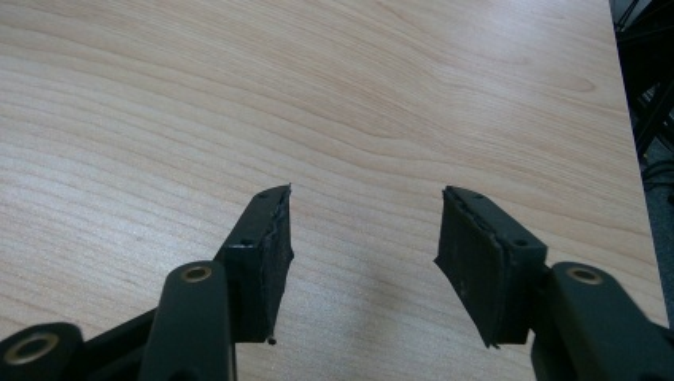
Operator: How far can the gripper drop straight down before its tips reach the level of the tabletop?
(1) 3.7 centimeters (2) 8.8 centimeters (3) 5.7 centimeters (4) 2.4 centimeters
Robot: (4) 2.4 centimeters
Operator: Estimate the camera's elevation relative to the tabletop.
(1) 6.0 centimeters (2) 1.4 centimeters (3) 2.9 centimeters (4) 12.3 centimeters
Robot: (4) 12.3 centimeters
